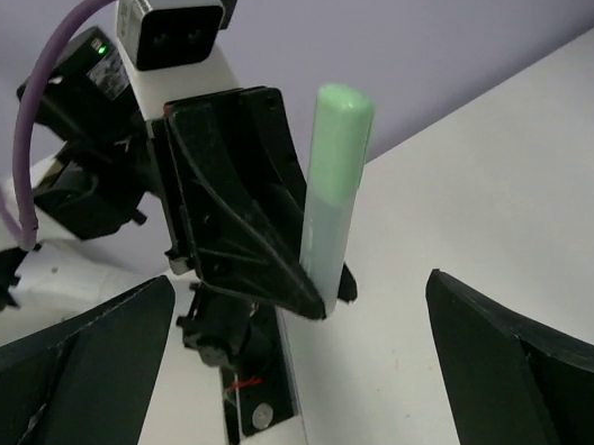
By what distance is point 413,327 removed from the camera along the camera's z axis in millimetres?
513

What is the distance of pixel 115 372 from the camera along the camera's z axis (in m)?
0.108

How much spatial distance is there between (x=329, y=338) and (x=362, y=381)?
78 millimetres

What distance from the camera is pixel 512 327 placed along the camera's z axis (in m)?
0.092

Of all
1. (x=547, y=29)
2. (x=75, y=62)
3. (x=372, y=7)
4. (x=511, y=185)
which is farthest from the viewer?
(x=547, y=29)

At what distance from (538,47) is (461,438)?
2.474ft

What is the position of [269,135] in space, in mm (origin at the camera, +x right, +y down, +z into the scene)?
(-14, -46, 238)

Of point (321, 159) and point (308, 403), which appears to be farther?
point (308, 403)

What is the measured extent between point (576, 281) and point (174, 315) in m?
0.436

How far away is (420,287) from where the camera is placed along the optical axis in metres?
0.541

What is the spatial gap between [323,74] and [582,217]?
1.320ft

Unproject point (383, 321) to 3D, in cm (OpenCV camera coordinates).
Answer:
(10.5, 12.1, 53.8)

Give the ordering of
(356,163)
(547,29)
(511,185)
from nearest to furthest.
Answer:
(356,163)
(511,185)
(547,29)

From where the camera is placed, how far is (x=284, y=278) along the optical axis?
0.705ft

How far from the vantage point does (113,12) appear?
0.547 meters

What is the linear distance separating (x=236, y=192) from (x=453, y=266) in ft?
1.281

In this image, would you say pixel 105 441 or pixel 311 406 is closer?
pixel 105 441

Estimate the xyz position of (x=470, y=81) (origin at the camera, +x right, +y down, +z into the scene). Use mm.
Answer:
(284, -231, 714)

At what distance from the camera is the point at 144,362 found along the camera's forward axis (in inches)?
4.91

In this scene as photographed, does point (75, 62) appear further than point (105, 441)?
Yes

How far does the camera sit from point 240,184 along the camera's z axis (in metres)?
0.220

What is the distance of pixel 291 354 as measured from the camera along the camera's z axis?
58.2 cm

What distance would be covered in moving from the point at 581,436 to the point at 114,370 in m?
0.096
